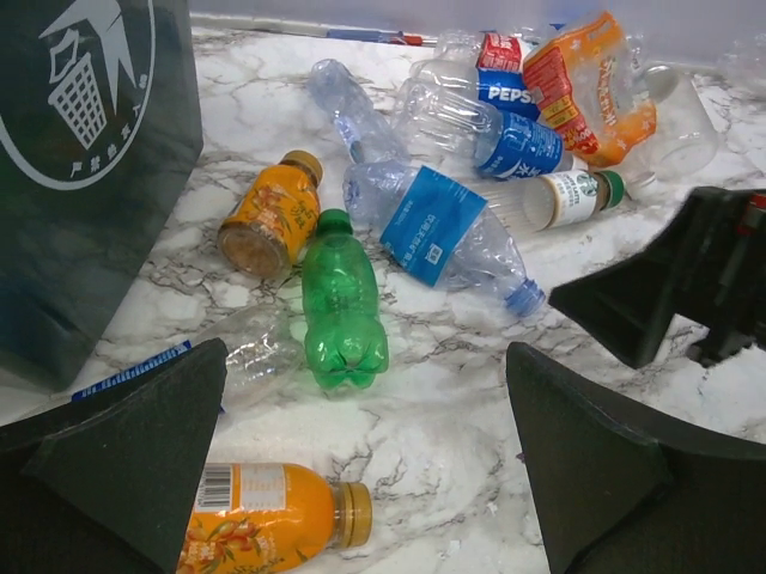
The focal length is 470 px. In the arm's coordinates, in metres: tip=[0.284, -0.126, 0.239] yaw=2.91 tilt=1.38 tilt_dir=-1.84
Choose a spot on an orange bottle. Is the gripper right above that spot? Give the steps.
Orange bottle: pixel (265, 519)
Spot straight below the gripper: (321, 463)
Offset right in the image ≈ -0.034 m
Offset up in the image ≈ -0.041 m
Image right, in the arm's axes = (cos(yaw), sin(yaw)) = (cos(2.91), sin(2.91)) = (-0.973, 0.230)
Image up, in the arm's axes = (-sin(yaw), cos(yaw)) = (-0.230, -0.973)
Move = offset right * image right + offset up * image up = -0.034 * (-0.973, 0.230) + (-0.041) * (-0.230, -0.973) = (0.043, 0.032) m
New position = tip + move = (0.284, -0.126) + (0.043, 0.032) = (0.327, -0.094) m
Length of the move = sqrt(0.043^2 + 0.032^2) = 0.054 m
Lined up (within 0.02 m)? 0.054 >= 0.02, so no
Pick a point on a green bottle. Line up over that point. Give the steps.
Green bottle: pixel (347, 343)
Spot straight below the gripper: (321, 463)
Offset right in the image ≈ 0.009 m
Offset up in the image ≈ 0.068 m
Image right, in the arm's axes = (cos(yaw), sin(yaw)) = (cos(2.91), sin(2.91)) = (-0.973, 0.230)
Image up, in the arm's axes = (-sin(yaw), cos(yaw)) = (-0.230, -0.973)
Move = offset right * image right + offset up * image up = 0.009 * (-0.973, 0.230) + 0.068 * (-0.230, -0.973) = (-0.024, -0.064) m
New position = tip + move = (0.284, -0.126) + (-0.024, -0.064) = (0.260, -0.190) m
Length of the move = sqrt((-0.024)^2 + (-0.064)^2) = 0.068 m
Lined up before moving (within 0.02 m)? 0.068 >= 0.02, so no
